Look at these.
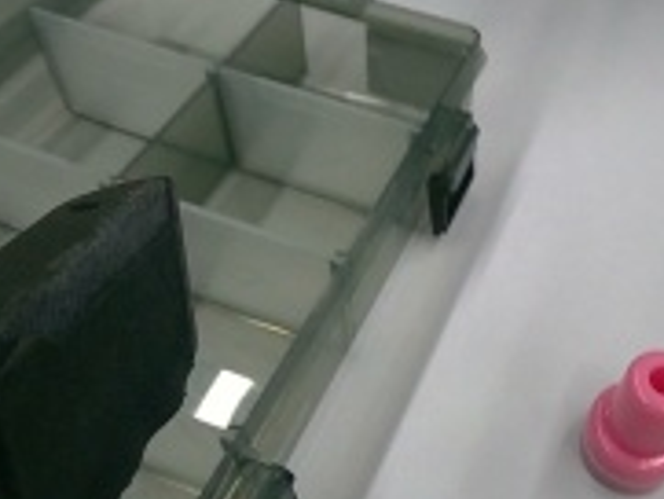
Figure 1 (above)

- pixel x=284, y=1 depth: 0.258 metres.
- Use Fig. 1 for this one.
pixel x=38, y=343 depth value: 0.073 metres.
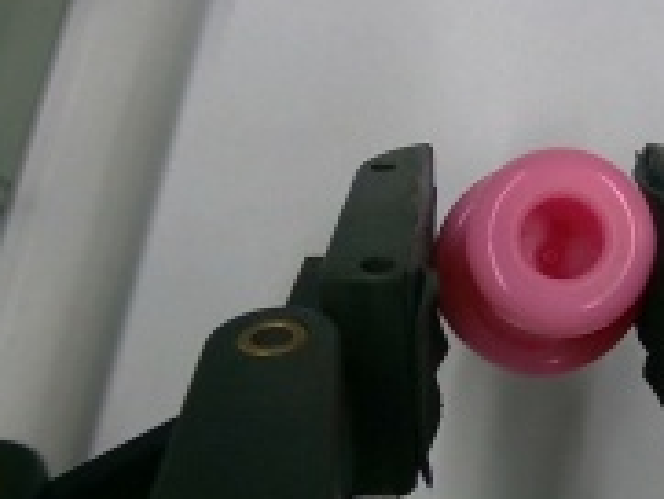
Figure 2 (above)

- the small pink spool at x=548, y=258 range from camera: 0.089 metres.
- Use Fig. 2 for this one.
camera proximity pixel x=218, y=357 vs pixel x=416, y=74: Pixel x=218, y=357.
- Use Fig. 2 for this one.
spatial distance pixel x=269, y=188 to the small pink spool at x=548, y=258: 0.056 metres.
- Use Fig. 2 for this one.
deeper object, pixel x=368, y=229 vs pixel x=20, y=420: Pixel x=20, y=420.
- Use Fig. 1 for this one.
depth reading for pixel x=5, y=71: 0.255 metres.
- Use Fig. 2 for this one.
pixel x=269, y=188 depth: 0.131 metres.
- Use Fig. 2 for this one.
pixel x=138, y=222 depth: 0.133 metres.
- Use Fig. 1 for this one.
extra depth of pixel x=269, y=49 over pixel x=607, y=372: 0.045 metres.
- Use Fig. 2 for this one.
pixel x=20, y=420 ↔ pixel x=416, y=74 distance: 0.081 metres.
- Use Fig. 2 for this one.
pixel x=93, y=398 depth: 0.130 metres.
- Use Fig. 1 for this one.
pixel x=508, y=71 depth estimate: 0.296 metres.
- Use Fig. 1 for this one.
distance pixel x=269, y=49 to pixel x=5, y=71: 0.076 metres.
